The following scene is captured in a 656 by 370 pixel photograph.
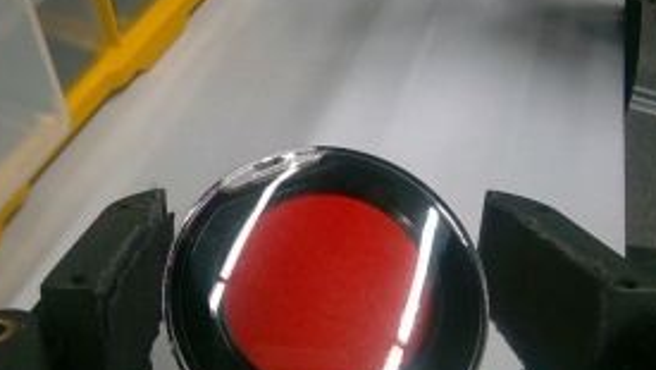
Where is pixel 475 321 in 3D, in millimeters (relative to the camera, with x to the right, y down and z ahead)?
(22, 21, 81)

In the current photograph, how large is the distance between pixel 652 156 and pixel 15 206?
4.355 ft

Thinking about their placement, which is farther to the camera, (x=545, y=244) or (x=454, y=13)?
(x=454, y=13)

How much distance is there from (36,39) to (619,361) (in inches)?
9.91

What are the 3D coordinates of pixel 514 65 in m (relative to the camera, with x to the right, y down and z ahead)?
(0.127, -0.082, 0.372)

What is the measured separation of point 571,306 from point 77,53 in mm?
283

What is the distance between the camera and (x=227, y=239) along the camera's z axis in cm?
8.4

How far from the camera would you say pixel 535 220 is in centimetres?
8.9

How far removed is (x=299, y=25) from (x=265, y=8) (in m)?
0.031

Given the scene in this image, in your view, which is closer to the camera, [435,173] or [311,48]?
[435,173]

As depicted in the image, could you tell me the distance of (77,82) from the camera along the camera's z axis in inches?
11.22

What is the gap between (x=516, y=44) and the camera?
387mm

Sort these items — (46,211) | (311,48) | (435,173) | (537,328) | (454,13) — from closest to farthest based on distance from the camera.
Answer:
(537,328) → (46,211) → (435,173) → (311,48) → (454,13)

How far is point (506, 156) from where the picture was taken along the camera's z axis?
321 mm

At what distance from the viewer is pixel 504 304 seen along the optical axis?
0.309ft

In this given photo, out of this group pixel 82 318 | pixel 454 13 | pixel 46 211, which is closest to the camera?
pixel 82 318

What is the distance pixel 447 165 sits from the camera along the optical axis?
1.021 feet

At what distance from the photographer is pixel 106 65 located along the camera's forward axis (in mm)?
296

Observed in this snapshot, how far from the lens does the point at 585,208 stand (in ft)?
0.999

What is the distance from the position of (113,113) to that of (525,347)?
11.08 inches

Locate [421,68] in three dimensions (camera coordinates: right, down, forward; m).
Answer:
(0.062, -0.079, 0.361)

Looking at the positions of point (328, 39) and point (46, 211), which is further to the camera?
point (328, 39)

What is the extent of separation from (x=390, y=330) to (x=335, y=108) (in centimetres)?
25.9
